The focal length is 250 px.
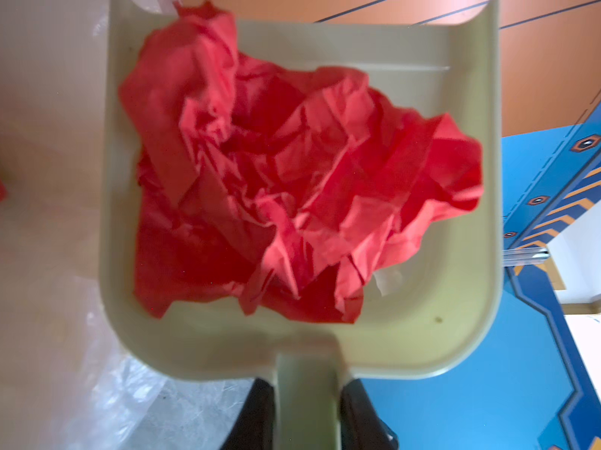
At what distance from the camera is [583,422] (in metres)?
0.689

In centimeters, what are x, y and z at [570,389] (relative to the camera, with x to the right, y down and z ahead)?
(79.0, 44.8, 72.2)

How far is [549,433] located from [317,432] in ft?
3.456

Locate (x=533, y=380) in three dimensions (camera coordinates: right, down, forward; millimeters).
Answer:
(704, 438, 748)

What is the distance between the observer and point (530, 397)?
28.93 inches

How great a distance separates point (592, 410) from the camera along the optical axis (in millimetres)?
694

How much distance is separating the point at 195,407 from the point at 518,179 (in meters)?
0.837

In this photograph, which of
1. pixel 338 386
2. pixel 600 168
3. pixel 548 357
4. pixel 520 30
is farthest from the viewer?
pixel 548 357

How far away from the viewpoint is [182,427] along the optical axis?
468 mm

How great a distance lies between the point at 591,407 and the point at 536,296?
0.967 feet

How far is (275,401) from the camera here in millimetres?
75

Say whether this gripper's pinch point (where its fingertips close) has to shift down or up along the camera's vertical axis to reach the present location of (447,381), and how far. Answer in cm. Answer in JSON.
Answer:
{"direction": "down", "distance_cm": 41.9}

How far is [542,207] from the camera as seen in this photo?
659 millimetres

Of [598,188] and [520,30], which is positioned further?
[598,188]

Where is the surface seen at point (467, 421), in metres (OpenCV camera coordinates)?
(0.504, 0.554, 0.755)

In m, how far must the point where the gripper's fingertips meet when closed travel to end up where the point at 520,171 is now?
0.693

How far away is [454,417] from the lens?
2.518 ft

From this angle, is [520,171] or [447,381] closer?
[520,171]

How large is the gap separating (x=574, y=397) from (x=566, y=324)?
0.192 m

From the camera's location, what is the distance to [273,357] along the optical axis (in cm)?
8.8

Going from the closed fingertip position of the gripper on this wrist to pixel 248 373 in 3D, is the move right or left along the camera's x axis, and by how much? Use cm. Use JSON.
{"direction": "left", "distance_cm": 1.9}

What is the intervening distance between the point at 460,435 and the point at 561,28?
944 mm

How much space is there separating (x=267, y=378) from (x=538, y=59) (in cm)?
51.8

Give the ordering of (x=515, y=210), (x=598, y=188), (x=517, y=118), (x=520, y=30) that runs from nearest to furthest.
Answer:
(x=520, y=30)
(x=517, y=118)
(x=598, y=188)
(x=515, y=210)

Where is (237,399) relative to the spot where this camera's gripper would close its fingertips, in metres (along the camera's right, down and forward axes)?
(-0.156, 0.354, 0.540)

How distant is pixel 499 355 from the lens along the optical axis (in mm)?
790

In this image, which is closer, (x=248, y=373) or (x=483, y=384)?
(x=248, y=373)
